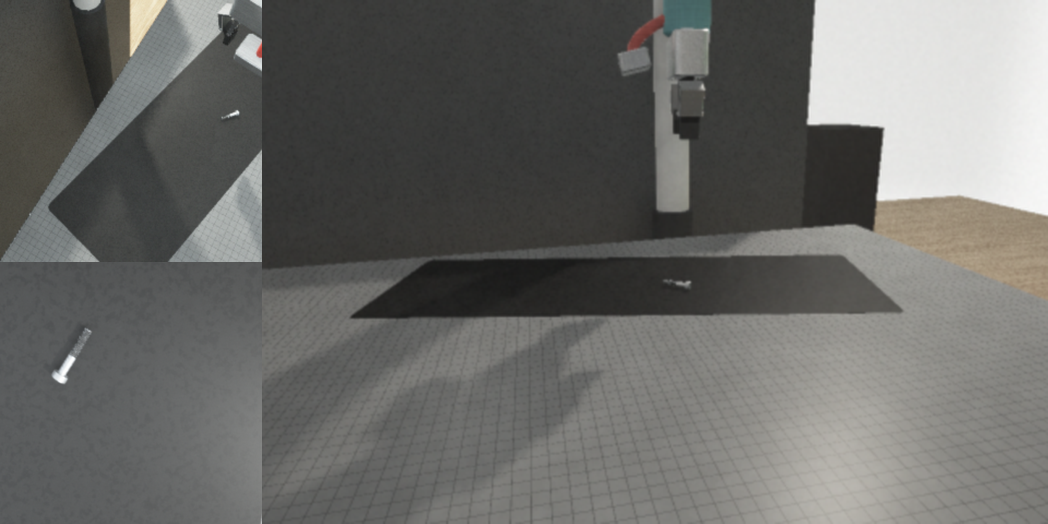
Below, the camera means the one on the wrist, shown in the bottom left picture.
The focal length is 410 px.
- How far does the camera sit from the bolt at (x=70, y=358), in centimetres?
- The camera sees the bolt at (x=70, y=358) at a depth of 27.9 cm.
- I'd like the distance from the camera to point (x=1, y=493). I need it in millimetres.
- The distance from the camera to point (x=1, y=493) is 310 mm.
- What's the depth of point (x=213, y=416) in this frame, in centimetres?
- Looking through the camera, point (x=213, y=416) is about 30.8 cm away.
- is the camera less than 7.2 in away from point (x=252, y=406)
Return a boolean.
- False
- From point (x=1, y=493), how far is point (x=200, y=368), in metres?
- The distance of point (x=1, y=493) from point (x=200, y=368) is about 0.177 m.
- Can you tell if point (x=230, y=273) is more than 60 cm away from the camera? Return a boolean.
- False
